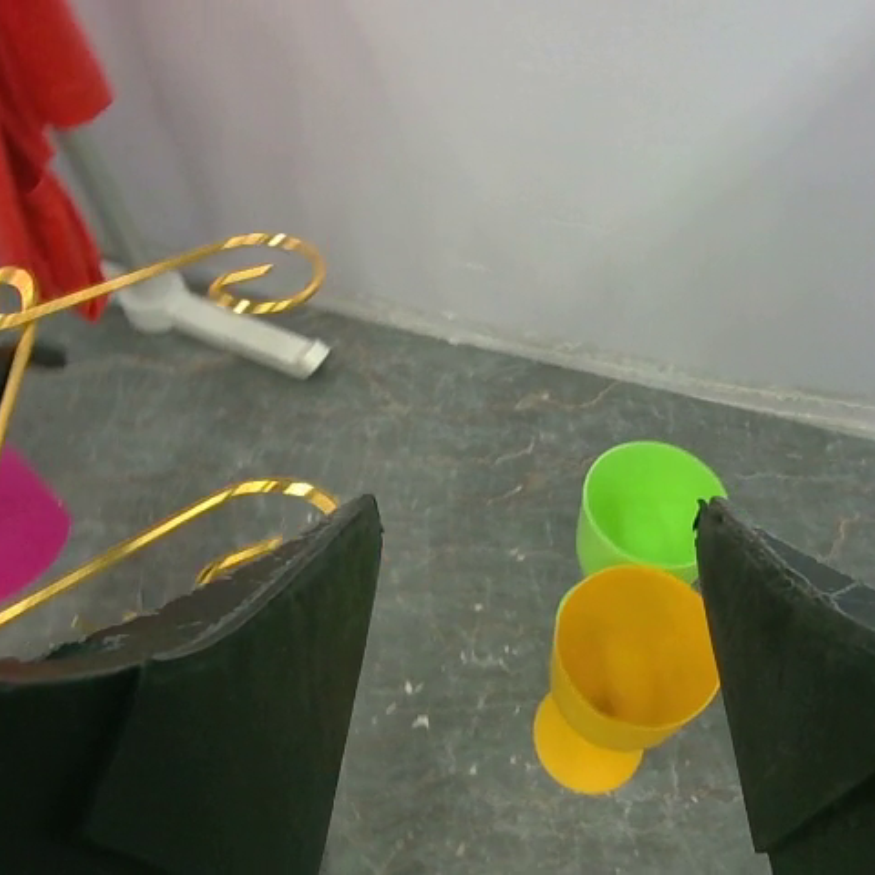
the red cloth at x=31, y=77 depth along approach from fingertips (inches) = 11.3
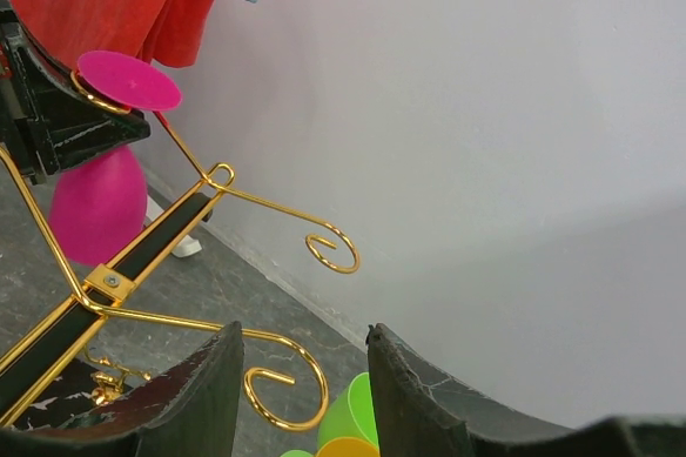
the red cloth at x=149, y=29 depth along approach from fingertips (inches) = 12.9
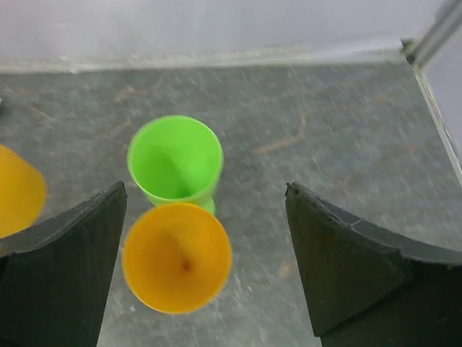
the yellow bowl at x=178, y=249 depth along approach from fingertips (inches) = 1.8
